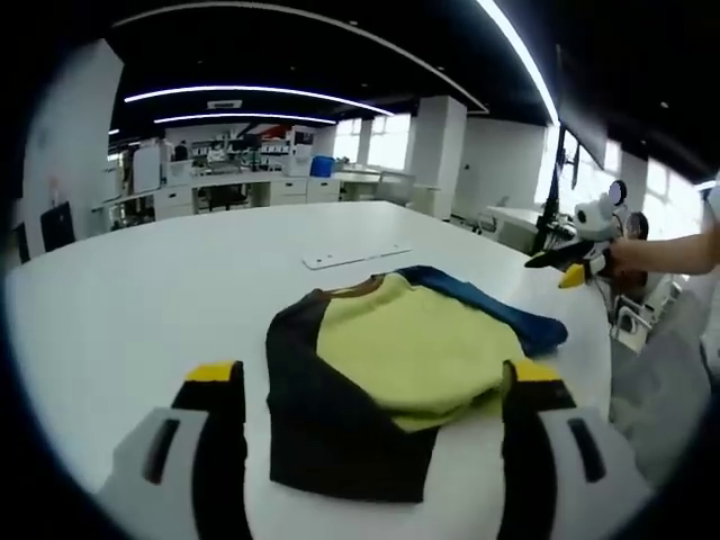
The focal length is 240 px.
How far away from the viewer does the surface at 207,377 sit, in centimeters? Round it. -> about 8 cm
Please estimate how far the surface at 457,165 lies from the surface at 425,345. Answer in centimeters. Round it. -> about 504 cm
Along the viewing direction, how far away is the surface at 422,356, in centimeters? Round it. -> about 27 cm
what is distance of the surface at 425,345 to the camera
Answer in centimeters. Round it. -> about 29 cm
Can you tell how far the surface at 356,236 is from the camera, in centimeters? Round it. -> about 69 cm
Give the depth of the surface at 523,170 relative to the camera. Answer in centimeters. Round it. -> about 400 cm
